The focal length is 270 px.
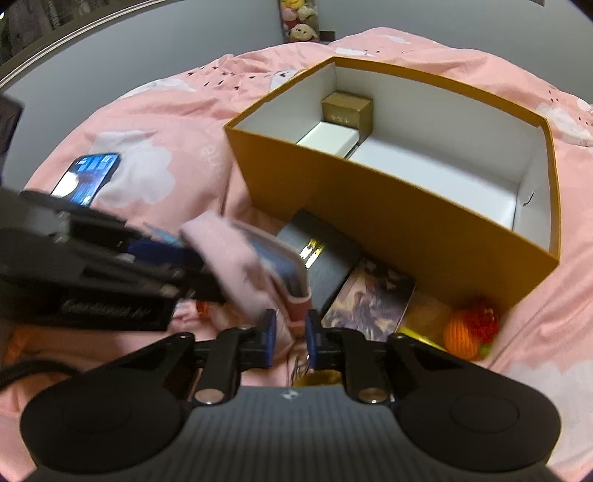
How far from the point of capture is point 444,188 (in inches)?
11.79

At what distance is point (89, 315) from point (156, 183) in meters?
0.212

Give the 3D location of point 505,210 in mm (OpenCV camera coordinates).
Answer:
(262, -48, 264)

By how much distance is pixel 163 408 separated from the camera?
0.047 metres

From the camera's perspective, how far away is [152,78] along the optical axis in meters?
1.124

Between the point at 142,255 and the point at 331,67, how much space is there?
1.118 feet

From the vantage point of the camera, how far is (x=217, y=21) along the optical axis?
3.992 feet

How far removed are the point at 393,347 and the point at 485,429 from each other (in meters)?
0.044

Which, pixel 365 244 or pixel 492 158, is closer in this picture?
pixel 365 244

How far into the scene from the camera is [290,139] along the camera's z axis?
1.106ft

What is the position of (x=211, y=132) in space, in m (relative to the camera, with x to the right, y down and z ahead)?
(-0.099, -0.147, 0.318)

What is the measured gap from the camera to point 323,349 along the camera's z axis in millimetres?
96

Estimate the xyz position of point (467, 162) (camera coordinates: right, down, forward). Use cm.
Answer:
(24.3, -12.0, 31.3)

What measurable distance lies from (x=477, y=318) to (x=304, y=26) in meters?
2.161

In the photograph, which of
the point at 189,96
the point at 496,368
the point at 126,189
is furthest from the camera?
the point at 189,96

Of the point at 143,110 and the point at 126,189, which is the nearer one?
the point at 126,189

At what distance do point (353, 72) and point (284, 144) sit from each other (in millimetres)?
217

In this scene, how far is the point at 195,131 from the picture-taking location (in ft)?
1.040

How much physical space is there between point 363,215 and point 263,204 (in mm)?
130

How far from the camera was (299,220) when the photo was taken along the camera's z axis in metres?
0.255

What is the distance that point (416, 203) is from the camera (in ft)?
0.548

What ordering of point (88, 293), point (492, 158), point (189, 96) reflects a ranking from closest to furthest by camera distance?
1. point (88, 293)
2. point (492, 158)
3. point (189, 96)

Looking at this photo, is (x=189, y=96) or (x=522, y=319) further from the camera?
(x=189, y=96)
